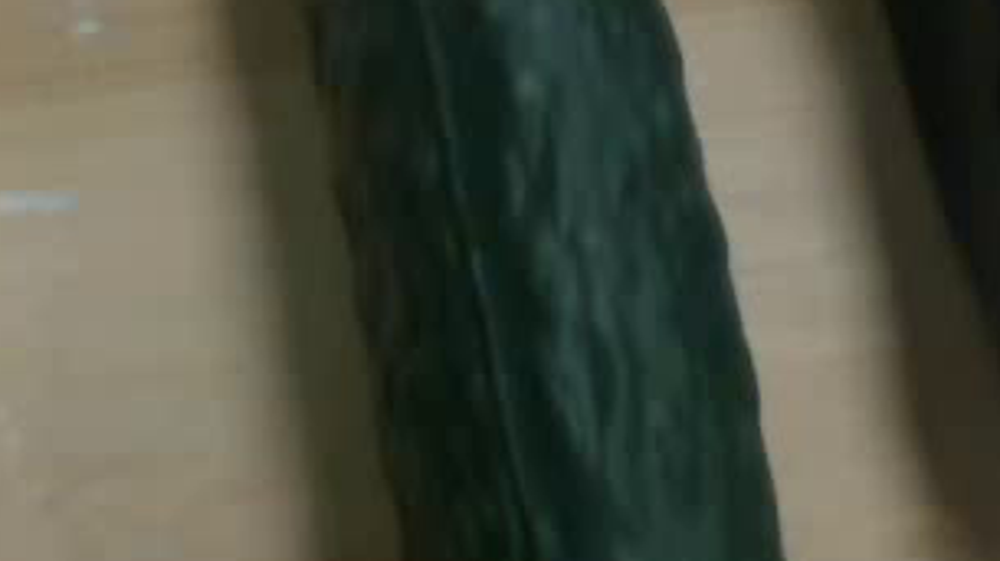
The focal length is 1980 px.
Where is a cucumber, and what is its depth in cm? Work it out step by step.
Location: (565, 369)
Opposite edges: (376, 391), (740, 318)
Size in pixels = sqrt((740 - 376)^2 + (391 - 318)^2) = 371 px
Real size: about 3.5 cm
Depth = focal length * real size / size in pixels = 1980 * 3.5 / 371 = 18.7 cm
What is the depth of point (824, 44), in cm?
24.2
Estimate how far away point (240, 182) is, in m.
0.239
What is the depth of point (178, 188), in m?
0.239
